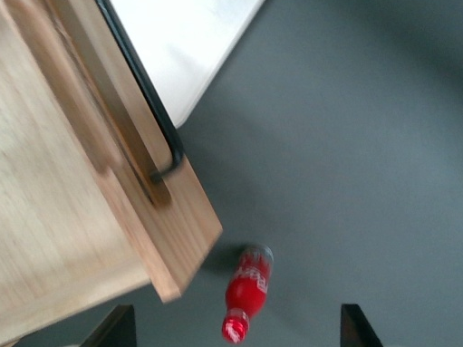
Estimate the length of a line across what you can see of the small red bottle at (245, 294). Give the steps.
Physical size ≈ 5.2 cm
Endpoints: (225, 290), (265, 298)
Size in the image = √((265 − 225)² + (298 − 290)²) = 41 px
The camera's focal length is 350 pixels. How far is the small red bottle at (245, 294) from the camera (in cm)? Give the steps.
Depth = focal length × physical size / size in the image = 350 × 5.2 / 41 = 44.4 cm
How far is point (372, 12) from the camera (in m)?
0.453
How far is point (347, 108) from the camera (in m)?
0.487
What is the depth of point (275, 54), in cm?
48.0
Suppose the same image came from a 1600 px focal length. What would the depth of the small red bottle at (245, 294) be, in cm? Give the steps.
Depth = focal length × physical size / size in the image = 1600 × 5.2 / 41 = 202.9 cm
